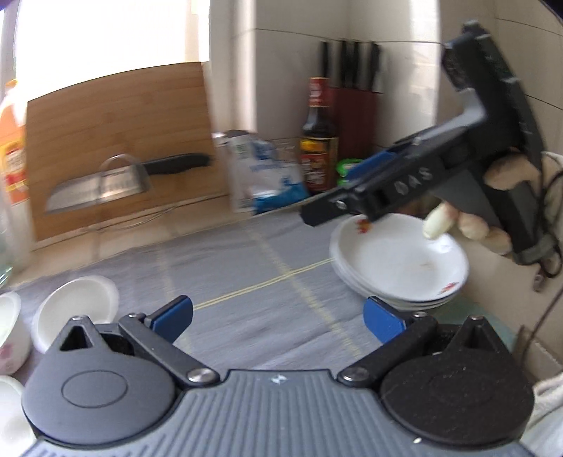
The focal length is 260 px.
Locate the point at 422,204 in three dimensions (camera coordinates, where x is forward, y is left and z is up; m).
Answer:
(0.421, -0.259, 0.052)

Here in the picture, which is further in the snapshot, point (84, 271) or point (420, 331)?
point (84, 271)

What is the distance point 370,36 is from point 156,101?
18.34 inches

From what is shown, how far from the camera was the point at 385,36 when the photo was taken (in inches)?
15.75

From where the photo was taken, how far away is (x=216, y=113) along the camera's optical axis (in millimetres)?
543

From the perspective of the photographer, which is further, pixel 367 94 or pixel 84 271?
pixel 367 94

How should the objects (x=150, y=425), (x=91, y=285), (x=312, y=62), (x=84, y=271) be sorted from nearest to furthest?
(x=150, y=425), (x=91, y=285), (x=84, y=271), (x=312, y=62)

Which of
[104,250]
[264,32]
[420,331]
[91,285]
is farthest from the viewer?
[264,32]

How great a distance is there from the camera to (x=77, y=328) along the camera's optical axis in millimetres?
73

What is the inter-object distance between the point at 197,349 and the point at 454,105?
0.57m

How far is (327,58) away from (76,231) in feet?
1.95

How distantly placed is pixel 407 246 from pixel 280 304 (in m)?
0.21

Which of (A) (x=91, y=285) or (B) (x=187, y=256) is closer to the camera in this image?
(A) (x=91, y=285)

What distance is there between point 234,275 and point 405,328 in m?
0.26

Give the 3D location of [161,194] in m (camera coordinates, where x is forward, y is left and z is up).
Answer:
(0.382, 0.182, 0.061)

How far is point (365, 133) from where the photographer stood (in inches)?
19.46

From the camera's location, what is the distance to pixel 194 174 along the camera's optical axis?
1.310 feet

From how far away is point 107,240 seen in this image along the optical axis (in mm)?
388

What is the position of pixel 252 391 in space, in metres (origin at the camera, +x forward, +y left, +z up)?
(0.054, 0.006, -0.038)

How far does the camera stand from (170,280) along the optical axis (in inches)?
12.42

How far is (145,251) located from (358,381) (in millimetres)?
381

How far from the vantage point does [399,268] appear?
32.7 centimetres

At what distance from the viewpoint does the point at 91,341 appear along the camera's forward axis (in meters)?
0.07
